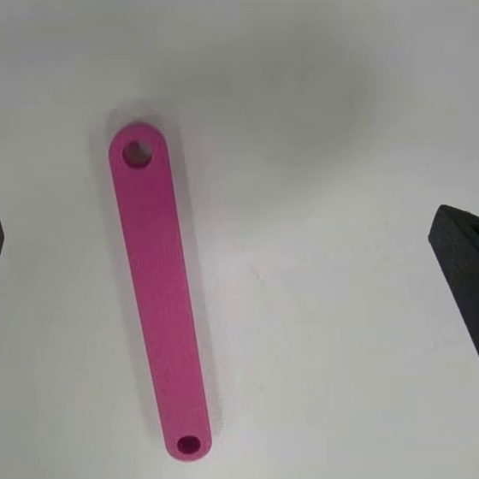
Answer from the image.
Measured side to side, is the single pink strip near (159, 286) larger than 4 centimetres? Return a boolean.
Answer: False
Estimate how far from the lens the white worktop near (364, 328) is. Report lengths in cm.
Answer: Somewhere near 20.2 centimetres.
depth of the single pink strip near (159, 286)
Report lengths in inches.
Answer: Close to 7.4 inches.
